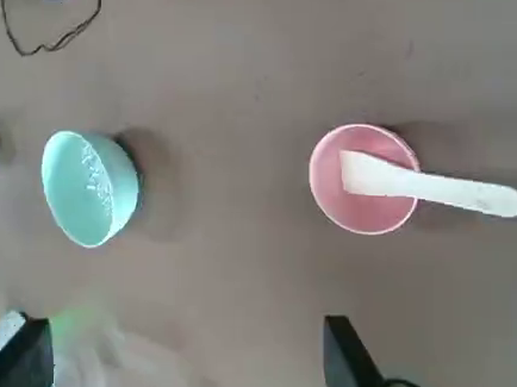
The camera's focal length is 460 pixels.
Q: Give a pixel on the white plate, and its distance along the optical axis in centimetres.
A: not visible
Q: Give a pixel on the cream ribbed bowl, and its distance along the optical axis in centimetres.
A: cream ribbed bowl not visible
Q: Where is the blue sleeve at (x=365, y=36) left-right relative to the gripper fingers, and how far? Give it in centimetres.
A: not found
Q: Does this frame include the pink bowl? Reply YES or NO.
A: YES
